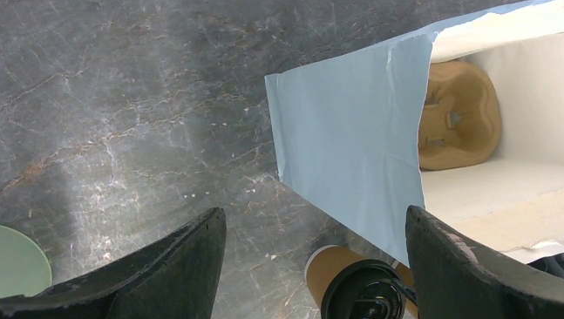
* **less depth (pixel (332, 26) vs pixel (20, 200)):** pixel (20, 200)
* **pixel (57, 192) camera distance (mm):** 353
* **pixel (55, 181) depth value (mm):** 351
* **pixel (404, 205) or pixel (78, 234) in front:** pixel (404, 205)
* **pixel (55, 181) ↔ pixel (20, 200) distance (mm):** 30
* **lens-to-pixel (446, 133) distance (mm):** 403
